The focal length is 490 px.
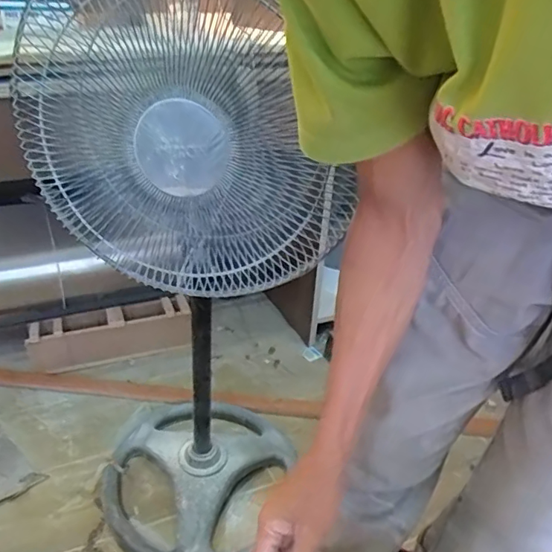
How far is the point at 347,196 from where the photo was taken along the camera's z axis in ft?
1.879

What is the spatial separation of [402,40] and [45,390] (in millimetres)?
1226

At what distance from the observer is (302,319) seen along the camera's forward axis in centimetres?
147.7

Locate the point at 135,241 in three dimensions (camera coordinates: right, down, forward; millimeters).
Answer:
(-196, -47, 660)

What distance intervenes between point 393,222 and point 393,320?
0.296ft

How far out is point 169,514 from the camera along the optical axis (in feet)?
3.089

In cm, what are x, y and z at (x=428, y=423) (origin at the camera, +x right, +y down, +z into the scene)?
(15.5, 15.4, 52.4)

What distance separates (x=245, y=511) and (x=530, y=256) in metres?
0.768

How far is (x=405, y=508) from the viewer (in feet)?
1.942

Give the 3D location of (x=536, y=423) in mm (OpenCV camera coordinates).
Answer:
(235, 136, 473)

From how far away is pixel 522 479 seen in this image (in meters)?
0.471

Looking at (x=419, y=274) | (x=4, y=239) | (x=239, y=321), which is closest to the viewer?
(x=419, y=274)

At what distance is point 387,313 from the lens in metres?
0.456

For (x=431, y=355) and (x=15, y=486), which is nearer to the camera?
(x=431, y=355)

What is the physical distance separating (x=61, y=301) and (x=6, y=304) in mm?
144

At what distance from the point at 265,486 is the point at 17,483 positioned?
0.513 metres

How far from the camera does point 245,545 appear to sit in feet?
2.930

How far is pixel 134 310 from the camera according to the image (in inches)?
51.95

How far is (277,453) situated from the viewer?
1.068m

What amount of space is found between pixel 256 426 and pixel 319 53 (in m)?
1.023

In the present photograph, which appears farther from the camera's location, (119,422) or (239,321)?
(239,321)

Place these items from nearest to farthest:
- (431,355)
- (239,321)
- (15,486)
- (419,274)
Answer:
(419,274), (431,355), (15,486), (239,321)

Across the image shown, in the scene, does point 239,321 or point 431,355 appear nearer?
point 431,355
